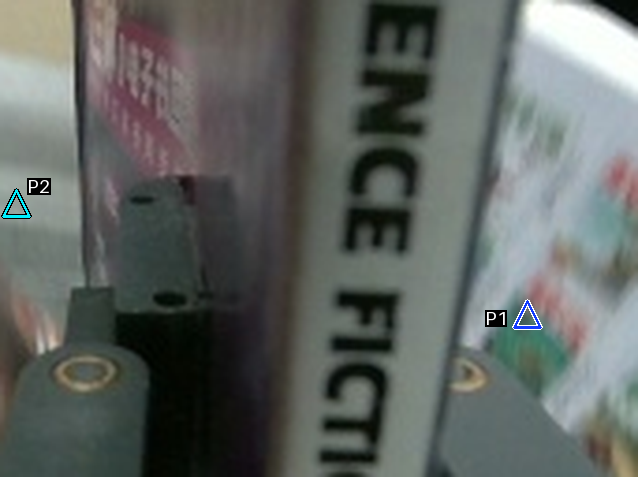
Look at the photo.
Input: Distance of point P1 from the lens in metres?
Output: 0.226
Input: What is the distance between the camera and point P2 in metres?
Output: 1.640
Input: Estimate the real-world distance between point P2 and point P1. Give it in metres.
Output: 1.577
